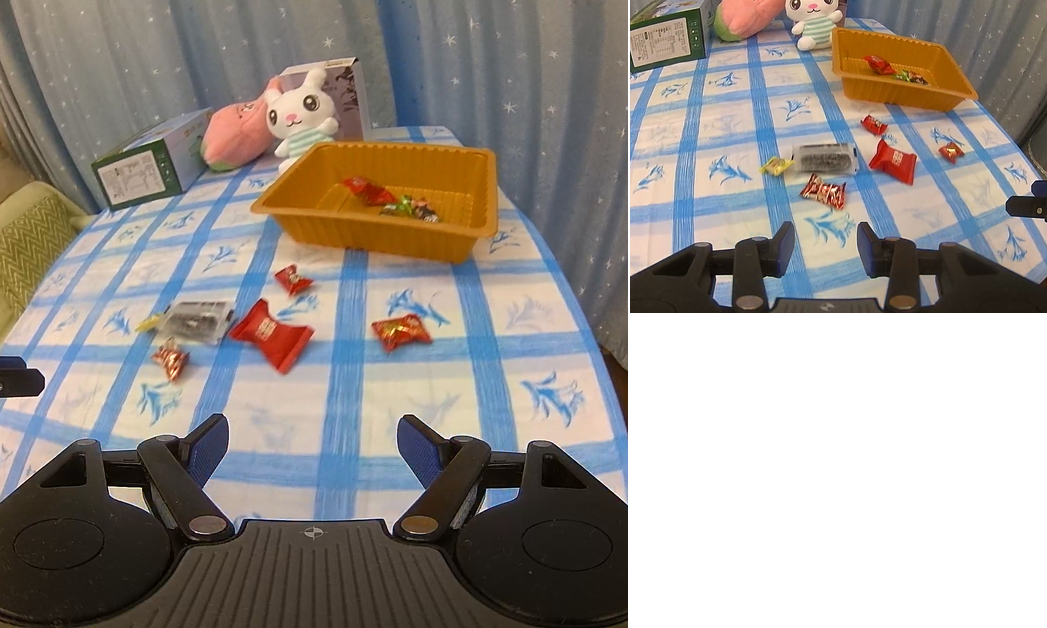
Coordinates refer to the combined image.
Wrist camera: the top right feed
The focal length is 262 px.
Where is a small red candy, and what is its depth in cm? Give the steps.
Location: (873, 124)
Edges: (862, 119), (885, 132)
Span in pixels = √((885 - 862)² + (132 - 119)²) = 26 px
Real span ≈ 4.1 cm
Depth = focal length · real span / span in pixels = 262 · 4.1 / 26 = 41.3 cm
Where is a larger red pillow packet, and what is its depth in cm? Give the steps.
Location: (893, 160)
Edges: (889, 175), (901, 151)
Span in pixels = √((901 - 889)² + (175 - 151)²) = 27 px
Real span ≈ 3.7 cm
Depth = focal length · real span / span in pixels = 262 · 3.7 / 27 = 35.9 cm
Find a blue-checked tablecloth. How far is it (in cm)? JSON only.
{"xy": [692, 139], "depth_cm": 36.6}
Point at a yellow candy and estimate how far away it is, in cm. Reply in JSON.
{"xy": [777, 165], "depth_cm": 33.0}
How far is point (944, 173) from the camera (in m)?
0.37
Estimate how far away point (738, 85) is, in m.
0.46
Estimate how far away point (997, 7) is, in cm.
74.8
